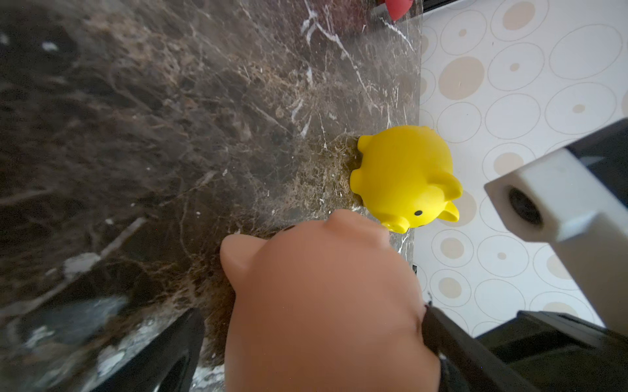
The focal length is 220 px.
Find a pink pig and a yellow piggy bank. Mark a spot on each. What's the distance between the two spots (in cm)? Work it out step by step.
Pink pig: at (328, 315), depth ≈ 8.0 cm
Yellow piggy bank: at (404, 181), depth ≈ 22.2 cm
Gap in the image plane ≈ 10.3 cm
Depth gap = 22.2 − 8.0 = 14.2 cm
Distance = √(gap in the image plane² + depth gap²) = √(10.3² + 14.2²) = 17.5 cm
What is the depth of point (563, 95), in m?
0.505
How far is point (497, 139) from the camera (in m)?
0.575
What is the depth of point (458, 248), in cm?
63.7
